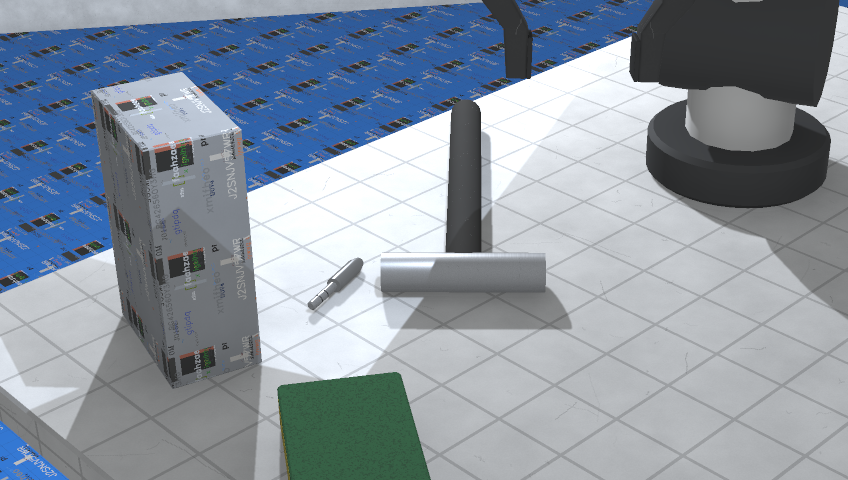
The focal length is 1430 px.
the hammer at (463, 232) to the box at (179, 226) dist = 23 centimeters.
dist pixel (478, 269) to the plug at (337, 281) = 10 centimeters.
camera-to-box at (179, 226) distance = 82 centimeters.
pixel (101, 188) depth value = 304 centimeters.
